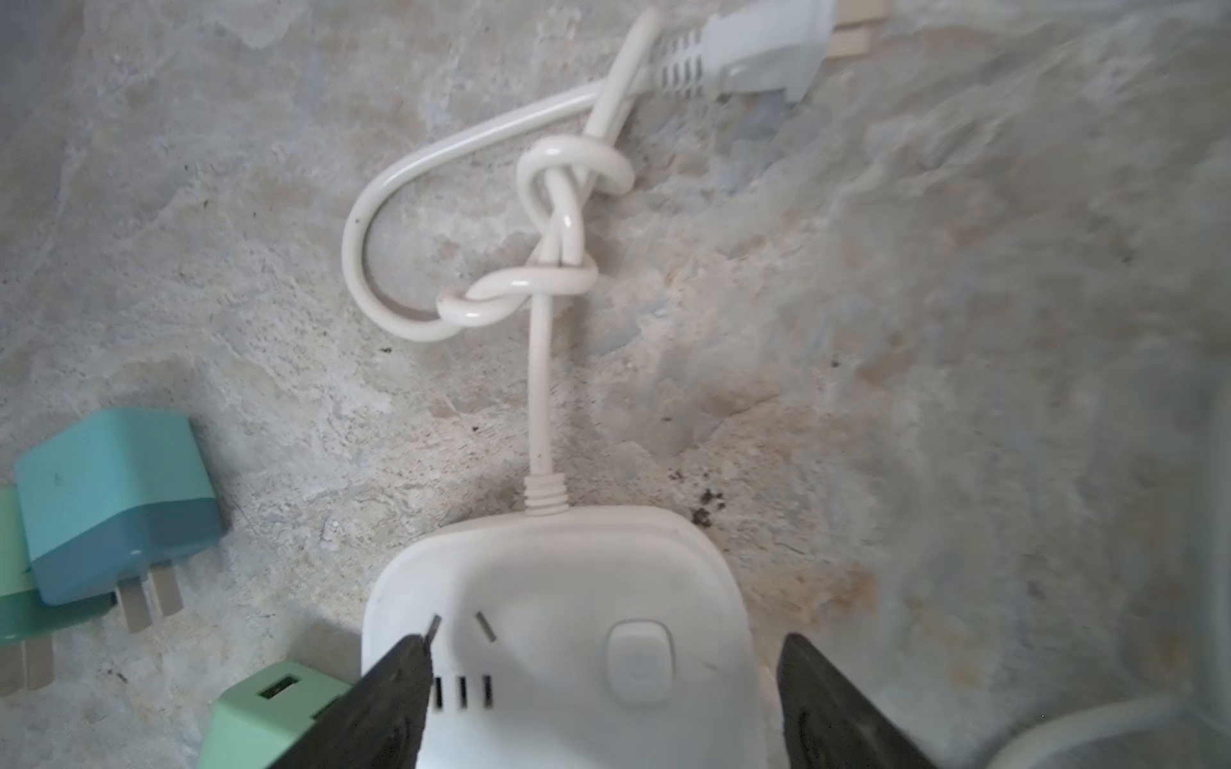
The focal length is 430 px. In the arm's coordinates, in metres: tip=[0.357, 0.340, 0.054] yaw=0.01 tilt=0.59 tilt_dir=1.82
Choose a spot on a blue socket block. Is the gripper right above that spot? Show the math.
Blue socket block: at (117, 498)
Where the gripper would land: (593, 645)
Error right in the picture ≈ -0.142 m
Error up in the picture ≈ 0.032 m
Picture right, in the arm's axes = (cos(yaw), sin(yaw)) = (cos(0.01), sin(0.01)) = (1.000, 0.010)
Picture up, in the arm's axes = (-sin(yaw), cos(yaw)) = (-0.010, 1.000)
Move = error right · picture right + error up · picture up = -0.142 · (1.000, 0.010) + 0.032 · (-0.010, 1.000) = (-0.142, 0.031) m
New position = tip + move = (0.357, 0.340) + (-0.142, 0.031) = (0.215, 0.371) m
Length of the move = √((-0.142)² + 0.031²) = 0.145 m
Lined up (within 0.02 m)? 0.145 ≥ 0.02, so no
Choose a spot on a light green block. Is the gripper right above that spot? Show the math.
Light green block: at (258, 725)
Where the gripper would land: (593, 645)
Error right in the picture ≈ -0.093 m
Error up in the picture ≈ -0.026 m
Picture right, in the arm's axes = (cos(yaw), sin(yaw)) = (cos(0.01), sin(0.01)) = (1.000, 0.010)
Picture up, in the arm's axes = (-sin(yaw), cos(yaw)) = (-0.010, 1.000)
Move = error right · picture right + error up · picture up = -0.093 · (1.000, 0.010) + (-0.026) · (-0.010, 1.000) = (-0.093, -0.027) m
New position = tip + move = (0.357, 0.340) + (-0.093, -0.027) = (0.264, 0.313) m
Length of the move = √((-0.093)² + (-0.027)²) = 0.097 m
Lined up (within 0.02 m)? 0.097 ≥ 0.02, so no
